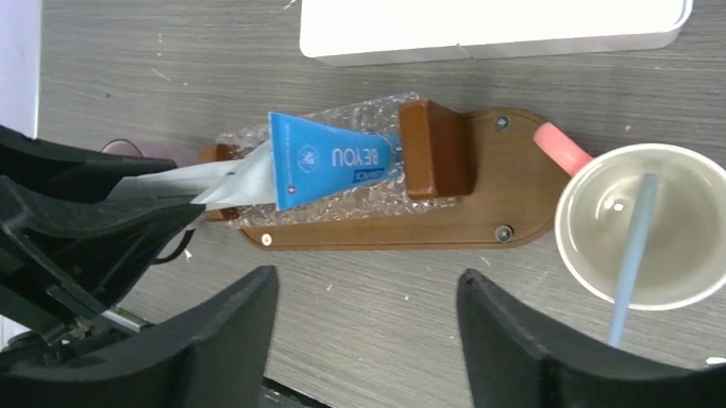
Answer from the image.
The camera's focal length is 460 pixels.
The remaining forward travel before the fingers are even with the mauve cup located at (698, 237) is 0.07 meters.
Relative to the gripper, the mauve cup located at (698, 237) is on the right.
